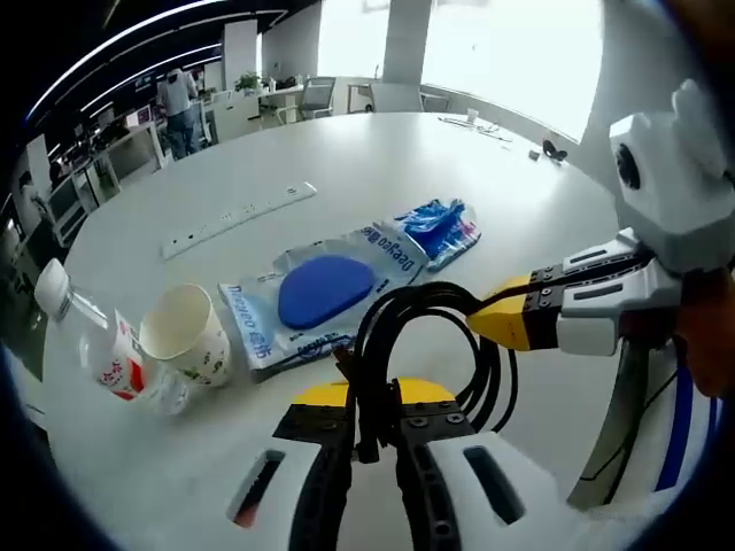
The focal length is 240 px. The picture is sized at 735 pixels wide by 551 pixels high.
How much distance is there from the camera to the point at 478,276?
29.9 cm

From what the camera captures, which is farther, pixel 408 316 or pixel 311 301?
pixel 311 301

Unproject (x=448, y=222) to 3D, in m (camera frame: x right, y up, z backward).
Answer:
(0.109, 0.075, -0.337)

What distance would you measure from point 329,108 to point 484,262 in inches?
91.75

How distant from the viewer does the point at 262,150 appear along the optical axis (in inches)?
22.21

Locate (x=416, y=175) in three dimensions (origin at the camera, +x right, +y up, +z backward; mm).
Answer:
(91, 212, -488)

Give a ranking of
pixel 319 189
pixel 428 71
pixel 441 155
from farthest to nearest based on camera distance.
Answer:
pixel 428 71 > pixel 441 155 > pixel 319 189

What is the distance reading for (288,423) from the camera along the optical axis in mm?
66

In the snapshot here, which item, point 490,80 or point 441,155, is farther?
point 490,80

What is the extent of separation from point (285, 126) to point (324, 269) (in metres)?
0.799

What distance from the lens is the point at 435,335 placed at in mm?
236

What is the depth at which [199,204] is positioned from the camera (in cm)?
37.2

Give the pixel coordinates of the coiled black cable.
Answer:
[396,333]

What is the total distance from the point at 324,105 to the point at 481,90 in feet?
5.052

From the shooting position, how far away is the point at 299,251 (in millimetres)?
280

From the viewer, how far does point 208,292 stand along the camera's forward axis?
0.245 metres

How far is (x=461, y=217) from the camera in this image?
13.96 inches

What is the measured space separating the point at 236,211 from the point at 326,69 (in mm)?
4217
